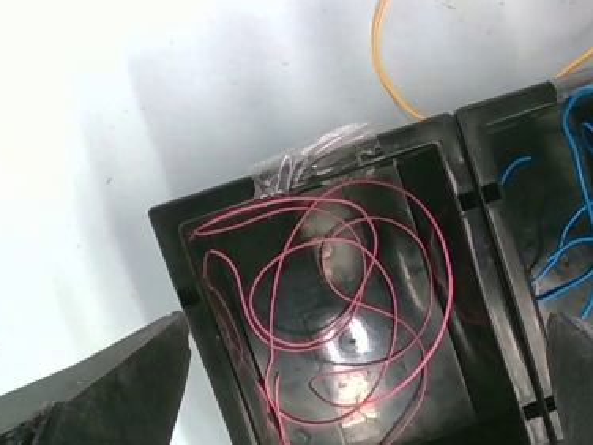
The off-center distance of the black bin at (180,250) from the gripper centerline is 7 centimetres left.
